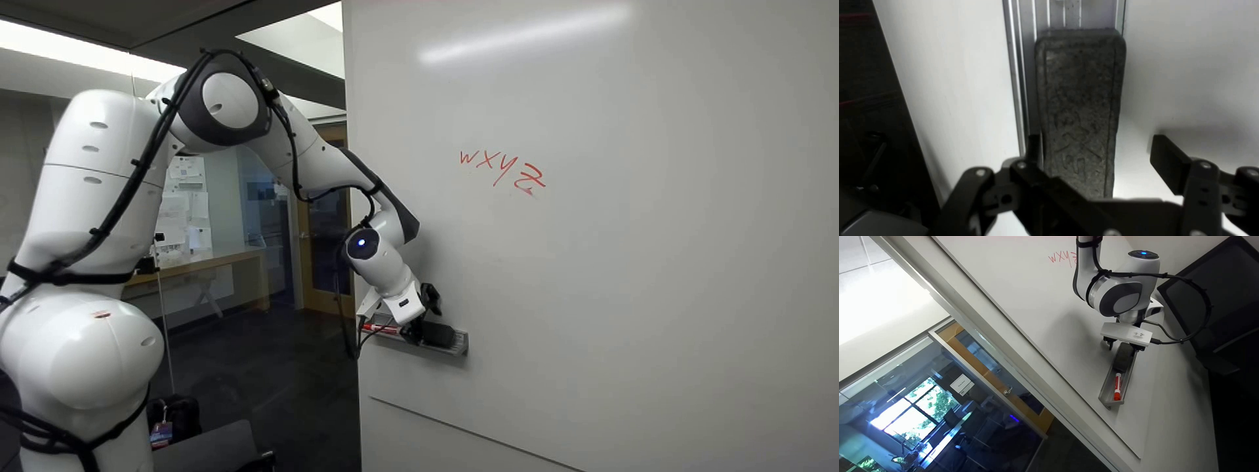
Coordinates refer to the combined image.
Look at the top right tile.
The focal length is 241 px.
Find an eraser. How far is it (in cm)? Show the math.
Location: (1080, 98)
Endpoints: (1039, 114), (1118, 114)
Size in pixels = 1118 - 1039 = 79 px
Actual size: about 4.7 cm
Distance = focal length * actual size / size in pixels = 241 * 4.7 / 79 = 14.3 cm
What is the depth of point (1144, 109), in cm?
17.0
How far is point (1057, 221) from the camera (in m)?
0.083
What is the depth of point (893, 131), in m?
1.057
